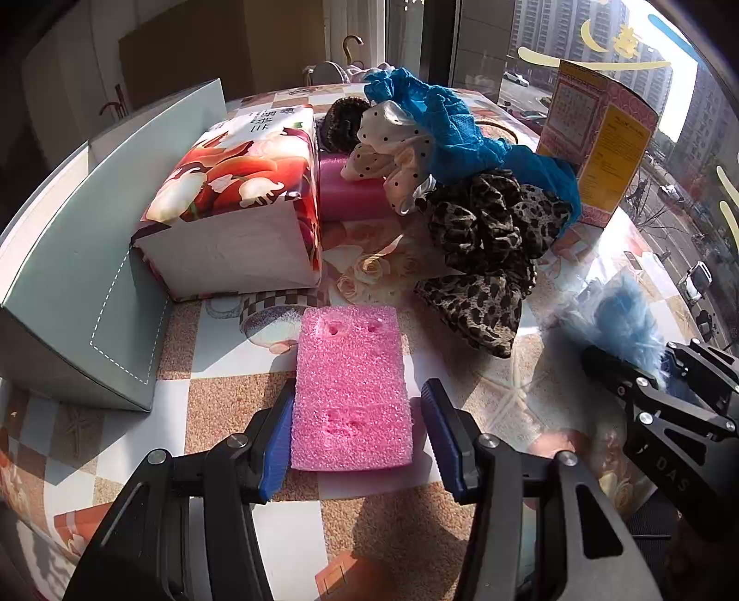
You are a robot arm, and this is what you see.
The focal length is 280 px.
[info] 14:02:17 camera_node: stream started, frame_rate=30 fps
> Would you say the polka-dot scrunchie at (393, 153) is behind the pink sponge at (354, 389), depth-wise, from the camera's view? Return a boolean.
True
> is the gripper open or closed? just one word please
open
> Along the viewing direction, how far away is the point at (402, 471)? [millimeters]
103 mm.
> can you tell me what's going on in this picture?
a black gripper is reaching toward a pink sponge on a patterned tabletop by a window, with boxes, a tomato-print package and a pile of scrunchies behind it.
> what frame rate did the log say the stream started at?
30 fps
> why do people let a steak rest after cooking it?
resting helps the meat hold on to its juices when you cut it.
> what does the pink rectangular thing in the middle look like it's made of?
it looks like soft, porous sponge foam.
